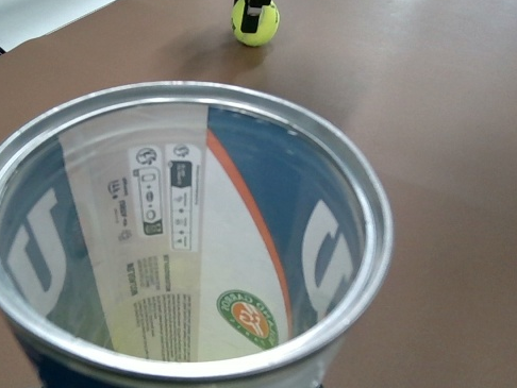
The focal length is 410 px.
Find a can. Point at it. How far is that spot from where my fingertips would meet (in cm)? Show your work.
Where the fingertips would meet: pixel (189, 378), depth ≈ 16.4 cm
Can: pixel (177, 239), depth ≈ 16.6 cm
Ahead = object depth - fingertip depth = 16.6 - 16.4 = 0.2 cm
Right of the fingertips ≈ -0.5 cm
Down from the fingertips ≈ -5.5 cm
Straight-line distance = sqrt(ahead^2 + right^2 + down^2) = sqrt(0.2^2 + (-0.5)^2 + (-5.5)^2) = 5.5 cm
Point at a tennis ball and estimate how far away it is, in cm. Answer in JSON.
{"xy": [269, 18], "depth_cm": 54.4}
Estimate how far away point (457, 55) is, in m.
0.583
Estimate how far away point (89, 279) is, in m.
0.158
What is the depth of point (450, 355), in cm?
28.1
